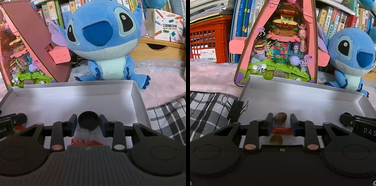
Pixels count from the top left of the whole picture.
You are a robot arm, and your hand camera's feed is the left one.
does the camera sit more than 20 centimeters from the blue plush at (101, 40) No.
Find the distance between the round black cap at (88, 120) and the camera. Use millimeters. About 167 millimeters.
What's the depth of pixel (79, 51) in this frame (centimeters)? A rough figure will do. About 18 centimeters.
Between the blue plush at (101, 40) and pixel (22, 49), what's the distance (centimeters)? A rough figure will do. About 17 centimeters.
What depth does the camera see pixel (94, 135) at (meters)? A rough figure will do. About 0.15 meters.
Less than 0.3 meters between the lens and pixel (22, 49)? Yes.
